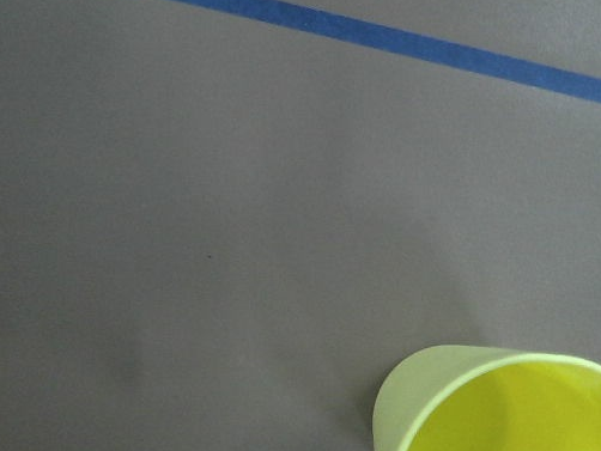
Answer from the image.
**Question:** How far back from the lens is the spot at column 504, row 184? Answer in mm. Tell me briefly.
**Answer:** About 213 millimeters from the camera.

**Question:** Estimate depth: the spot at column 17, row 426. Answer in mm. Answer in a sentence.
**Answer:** The depth is 203 millimeters.

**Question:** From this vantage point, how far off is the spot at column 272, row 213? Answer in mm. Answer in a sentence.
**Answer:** The spot at column 272, row 213 sits about 210 millimeters away.

